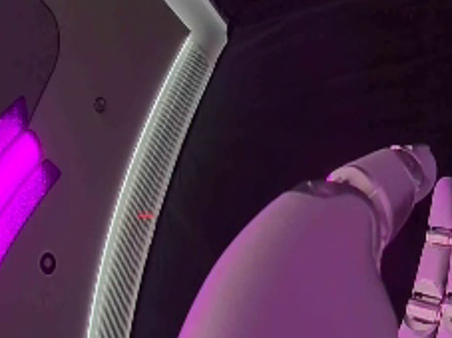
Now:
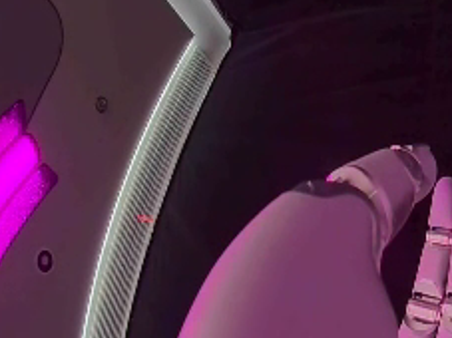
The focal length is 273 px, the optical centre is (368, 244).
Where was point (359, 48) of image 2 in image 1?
[356, 37]
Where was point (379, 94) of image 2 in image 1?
[377, 81]
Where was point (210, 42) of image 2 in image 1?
[206, 38]
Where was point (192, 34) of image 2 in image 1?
[188, 31]
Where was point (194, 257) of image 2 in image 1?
[196, 252]
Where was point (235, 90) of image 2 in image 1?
[233, 84]
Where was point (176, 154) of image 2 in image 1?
[175, 151]
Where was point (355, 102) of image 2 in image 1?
[353, 90]
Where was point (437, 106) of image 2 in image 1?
[435, 90]
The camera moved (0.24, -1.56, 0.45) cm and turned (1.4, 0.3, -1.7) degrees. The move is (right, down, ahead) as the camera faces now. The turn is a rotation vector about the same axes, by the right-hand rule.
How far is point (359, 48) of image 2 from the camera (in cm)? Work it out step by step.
In image 1: (356, 37)
Lens distortion: too large to triangulate
Depth ≈ 99.4 cm
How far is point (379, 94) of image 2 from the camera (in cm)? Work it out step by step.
In image 1: (377, 81)
Lens distortion: too large to triangulate
Depth ≈ 90.2 cm
